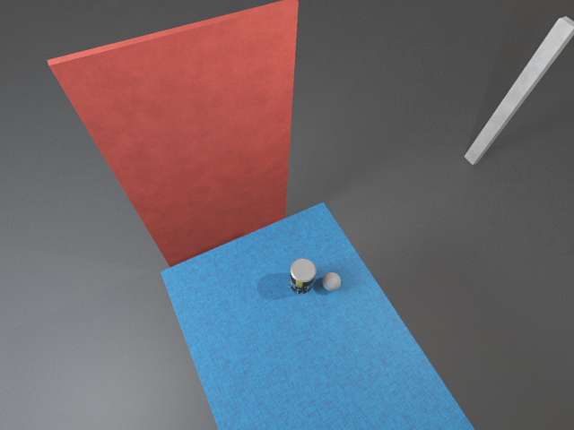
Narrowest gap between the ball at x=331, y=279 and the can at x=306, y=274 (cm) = 3
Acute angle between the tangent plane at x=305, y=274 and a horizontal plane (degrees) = 1
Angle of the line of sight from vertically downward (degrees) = 31
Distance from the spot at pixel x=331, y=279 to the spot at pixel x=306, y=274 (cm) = 10
